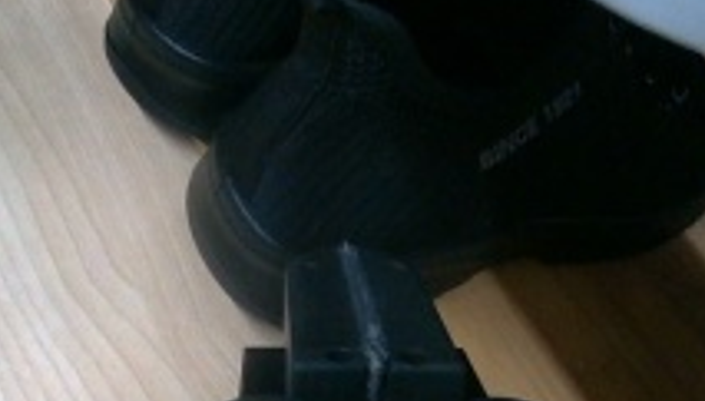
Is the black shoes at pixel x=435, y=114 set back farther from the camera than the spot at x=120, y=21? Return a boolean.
False
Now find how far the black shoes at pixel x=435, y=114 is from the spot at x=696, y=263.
Around 17.8 cm, point to point.
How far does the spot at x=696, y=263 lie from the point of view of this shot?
Depth: 32.3 cm.
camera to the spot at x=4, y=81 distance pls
I'd say 29.9 cm.
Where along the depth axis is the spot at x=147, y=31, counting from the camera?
It's 26.1 cm away.
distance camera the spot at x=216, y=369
Depth: 24.9 cm.
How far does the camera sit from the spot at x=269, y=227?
It's about 22.5 cm away.
